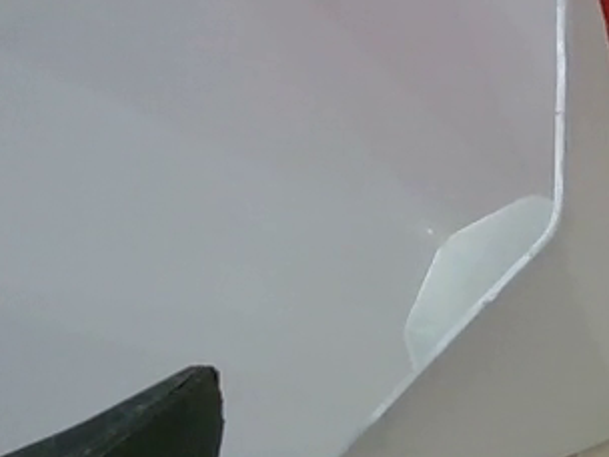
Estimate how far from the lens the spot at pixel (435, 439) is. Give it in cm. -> The camera is separated from the spot at pixel (435, 439) by 19.0cm.
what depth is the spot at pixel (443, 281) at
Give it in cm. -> From the viewpoint of this photo, the spot at pixel (443, 281) is 48.0cm away.
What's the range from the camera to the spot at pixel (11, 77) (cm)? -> The spot at pixel (11, 77) has a depth from the camera of 29.3cm.
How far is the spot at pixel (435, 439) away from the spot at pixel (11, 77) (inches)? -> As the crow flies, the spot at pixel (435, 439) to the spot at pixel (11, 77) is 7.7in.
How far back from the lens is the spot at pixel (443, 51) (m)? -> The estimated depth of the spot at pixel (443, 51) from the camera is 0.341m.
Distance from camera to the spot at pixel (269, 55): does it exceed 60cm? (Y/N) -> N
